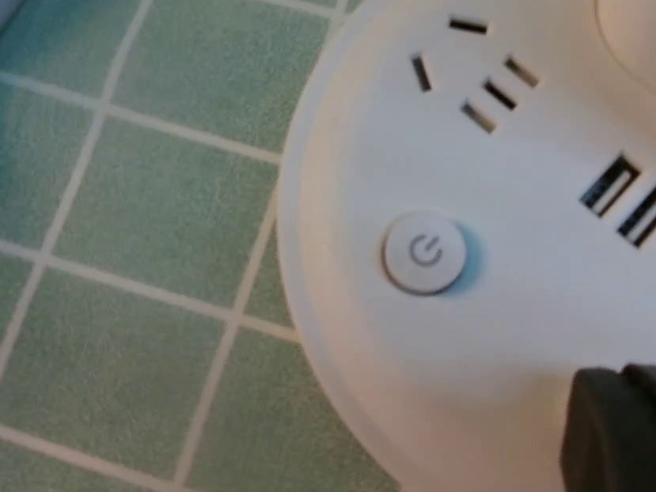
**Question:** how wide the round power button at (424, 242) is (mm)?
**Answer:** 15 mm

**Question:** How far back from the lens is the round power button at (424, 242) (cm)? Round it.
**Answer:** 13 cm

